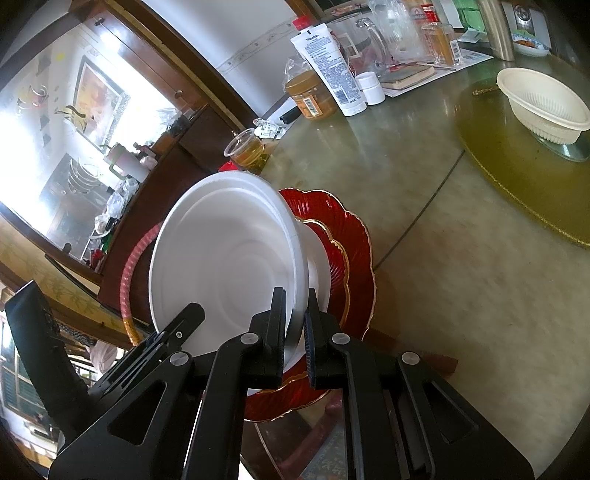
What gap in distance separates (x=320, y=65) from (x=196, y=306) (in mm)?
349

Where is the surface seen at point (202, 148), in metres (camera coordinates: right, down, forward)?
(-0.534, -0.552, 1.201)

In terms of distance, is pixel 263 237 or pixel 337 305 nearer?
pixel 337 305

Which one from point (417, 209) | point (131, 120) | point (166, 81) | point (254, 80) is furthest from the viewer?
point (254, 80)

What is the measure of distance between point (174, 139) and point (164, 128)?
0.415 feet

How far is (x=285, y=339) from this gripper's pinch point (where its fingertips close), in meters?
0.028

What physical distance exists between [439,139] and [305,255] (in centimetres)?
26.4

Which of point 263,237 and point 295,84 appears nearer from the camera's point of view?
point 263,237

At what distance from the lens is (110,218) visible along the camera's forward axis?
84.4cm

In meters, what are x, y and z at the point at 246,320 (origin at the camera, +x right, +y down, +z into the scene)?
(-0.039, 0.066, 0.179)

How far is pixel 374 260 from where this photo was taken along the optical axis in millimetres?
215

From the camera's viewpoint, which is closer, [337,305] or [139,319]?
[337,305]

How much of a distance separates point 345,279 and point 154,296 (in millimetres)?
160

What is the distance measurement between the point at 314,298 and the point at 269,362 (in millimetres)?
45

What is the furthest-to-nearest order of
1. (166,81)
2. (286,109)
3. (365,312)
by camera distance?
(166,81), (286,109), (365,312)

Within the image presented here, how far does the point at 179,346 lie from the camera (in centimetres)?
14.5

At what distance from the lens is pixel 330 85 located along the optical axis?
0.940 ft

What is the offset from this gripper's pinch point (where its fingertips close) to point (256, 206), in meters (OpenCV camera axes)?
(-0.026, -0.061, 0.028)

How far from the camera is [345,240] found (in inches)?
6.48

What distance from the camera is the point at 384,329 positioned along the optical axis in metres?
0.176

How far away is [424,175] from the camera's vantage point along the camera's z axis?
0.736 ft

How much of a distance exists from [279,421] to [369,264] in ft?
0.562

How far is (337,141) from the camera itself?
34.1 cm

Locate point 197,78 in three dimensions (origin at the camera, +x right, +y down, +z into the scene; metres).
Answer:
(-0.674, -1.151, 1.193)

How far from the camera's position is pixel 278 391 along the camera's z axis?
0.431 ft

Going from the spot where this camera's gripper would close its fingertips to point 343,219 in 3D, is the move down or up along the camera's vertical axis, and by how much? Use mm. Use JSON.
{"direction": "up", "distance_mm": 53}

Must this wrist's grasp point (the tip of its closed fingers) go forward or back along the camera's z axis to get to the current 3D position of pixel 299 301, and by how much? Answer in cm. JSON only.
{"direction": "back", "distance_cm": 2.5}
